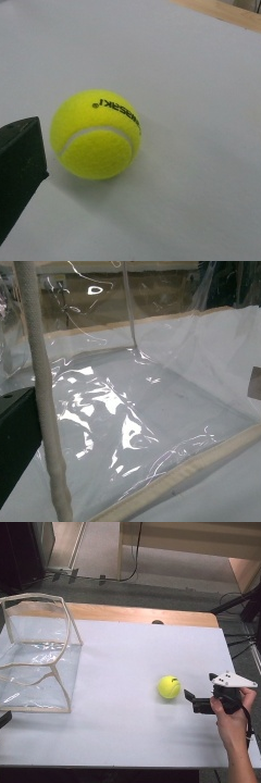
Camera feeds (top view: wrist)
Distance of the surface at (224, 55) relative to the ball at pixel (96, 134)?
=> 225 millimetres
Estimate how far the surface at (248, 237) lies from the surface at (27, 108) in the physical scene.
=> 223 millimetres
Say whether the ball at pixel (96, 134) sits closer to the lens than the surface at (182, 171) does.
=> yep
